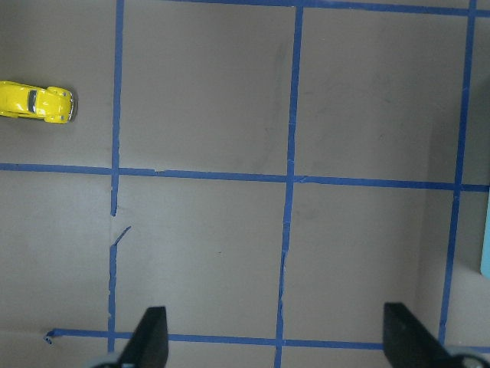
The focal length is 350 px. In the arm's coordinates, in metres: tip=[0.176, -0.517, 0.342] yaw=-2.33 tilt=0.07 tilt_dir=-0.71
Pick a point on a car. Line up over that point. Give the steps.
Car: at (51, 103)
Going straight down, the gripper lands at: (257, 219)
Error right in the picture ≈ -0.270 m
Error up in the picture ≈ 0.161 m
Picture right, in the arm's axes = (cos(yaw), sin(yaw)) = (cos(-2.33), sin(-2.33)) = (-0.688, -0.725)
Picture up, in the arm's axes = (-sin(yaw), cos(yaw)) = (0.725, -0.688)
Move = error right × picture right + error up × picture up = -0.270 × (-0.688, -0.725) + 0.161 × (0.725, -0.688) = (0.302, 0.085) m
Goal = tip + move = (0.176, -0.517) + (0.302, 0.085) = (0.478, -0.432) m
Length of the move = √(0.302² + 0.085²) = 0.314 m
Lined up before the move (within 0.02 m)? 0.314 ≥ 0.02, so no
